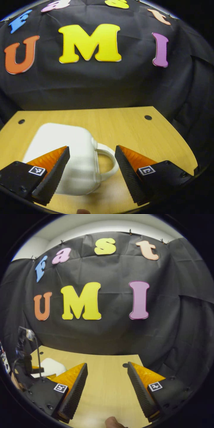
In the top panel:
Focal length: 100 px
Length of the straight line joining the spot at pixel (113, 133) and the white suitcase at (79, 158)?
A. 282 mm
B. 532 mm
A.
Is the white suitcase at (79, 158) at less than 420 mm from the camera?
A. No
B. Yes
B.
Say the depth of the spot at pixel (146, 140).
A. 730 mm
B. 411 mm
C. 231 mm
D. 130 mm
B.
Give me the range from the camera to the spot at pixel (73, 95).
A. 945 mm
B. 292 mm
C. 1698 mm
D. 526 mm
D.
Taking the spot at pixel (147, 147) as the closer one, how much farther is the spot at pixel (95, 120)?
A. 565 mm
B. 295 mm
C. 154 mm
C.
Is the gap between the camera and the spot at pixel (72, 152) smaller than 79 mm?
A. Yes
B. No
B.
